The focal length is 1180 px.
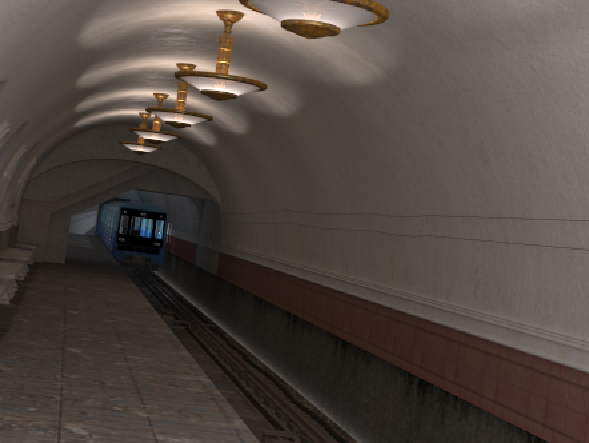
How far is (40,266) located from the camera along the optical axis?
30641mm

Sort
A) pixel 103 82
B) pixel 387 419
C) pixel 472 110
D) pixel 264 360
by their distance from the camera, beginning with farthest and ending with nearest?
1. pixel 264 360
2. pixel 103 82
3. pixel 387 419
4. pixel 472 110

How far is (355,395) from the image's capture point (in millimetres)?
17033

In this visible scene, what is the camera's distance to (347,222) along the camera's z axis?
17874 millimetres

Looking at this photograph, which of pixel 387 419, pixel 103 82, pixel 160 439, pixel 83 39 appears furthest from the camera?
pixel 103 82

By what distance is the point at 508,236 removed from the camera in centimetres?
1141

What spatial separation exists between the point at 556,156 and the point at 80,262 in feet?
89.6

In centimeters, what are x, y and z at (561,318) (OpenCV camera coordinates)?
(227, 82, 1027)

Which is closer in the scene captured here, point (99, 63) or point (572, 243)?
point (572, 243)

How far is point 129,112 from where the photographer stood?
26872 mm

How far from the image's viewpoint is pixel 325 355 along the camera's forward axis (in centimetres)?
1912

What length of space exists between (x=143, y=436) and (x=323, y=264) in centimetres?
1049

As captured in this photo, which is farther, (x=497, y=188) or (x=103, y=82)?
(x=103, y=82)

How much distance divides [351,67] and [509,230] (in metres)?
2.84

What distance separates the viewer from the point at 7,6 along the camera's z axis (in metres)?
8.08

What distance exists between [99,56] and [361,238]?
186 inches

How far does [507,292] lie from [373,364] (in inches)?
197

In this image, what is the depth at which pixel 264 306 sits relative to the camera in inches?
994

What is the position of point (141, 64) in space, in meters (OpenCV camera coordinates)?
(-2.25, -2.31, 17.31)

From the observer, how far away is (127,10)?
11.7m

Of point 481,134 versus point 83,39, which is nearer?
point 481,134

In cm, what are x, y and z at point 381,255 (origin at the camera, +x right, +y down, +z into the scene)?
(117, 46, 1606)

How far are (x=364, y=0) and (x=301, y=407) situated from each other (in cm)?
1233
